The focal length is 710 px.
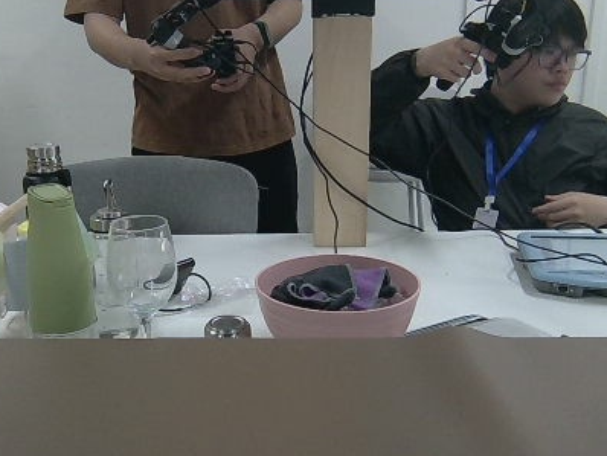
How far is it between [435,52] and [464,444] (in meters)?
1.026

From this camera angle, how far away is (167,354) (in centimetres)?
64.4

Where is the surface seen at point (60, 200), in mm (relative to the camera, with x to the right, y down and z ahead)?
(-245, -28, 699)

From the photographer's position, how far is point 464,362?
2.095 ft

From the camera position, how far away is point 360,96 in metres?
1.222

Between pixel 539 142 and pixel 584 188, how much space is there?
14.0cm

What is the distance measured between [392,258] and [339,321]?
1.634 ft

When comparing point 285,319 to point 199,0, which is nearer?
point 285,319

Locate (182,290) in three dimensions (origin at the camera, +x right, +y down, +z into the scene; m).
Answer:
(-0.182, 0.094, 1.055)

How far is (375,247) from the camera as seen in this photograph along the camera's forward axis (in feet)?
4.235

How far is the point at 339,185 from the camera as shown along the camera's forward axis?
49.39 inches

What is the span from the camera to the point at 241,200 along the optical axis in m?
1.390

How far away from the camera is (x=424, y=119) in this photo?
5.467 ft

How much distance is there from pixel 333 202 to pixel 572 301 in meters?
0.424

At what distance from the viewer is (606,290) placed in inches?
41.21

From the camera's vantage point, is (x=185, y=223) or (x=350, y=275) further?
(x=185, y=223)

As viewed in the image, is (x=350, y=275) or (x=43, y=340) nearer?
(x=43, y=340)

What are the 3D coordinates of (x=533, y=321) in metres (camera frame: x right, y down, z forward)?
(0.310, 0.127, 0.985)

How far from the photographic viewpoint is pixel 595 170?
1603 millimetres

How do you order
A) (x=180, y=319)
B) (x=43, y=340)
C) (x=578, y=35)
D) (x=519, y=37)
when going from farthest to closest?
(x=578, y=35) > (x=519, y=37) > (x=180, y=319) > (x=43, y=340)

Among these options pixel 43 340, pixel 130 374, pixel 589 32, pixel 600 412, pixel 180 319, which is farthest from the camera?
pixel 589 32

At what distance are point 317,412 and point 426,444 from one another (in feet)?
0.287

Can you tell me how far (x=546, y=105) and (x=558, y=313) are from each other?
775mm
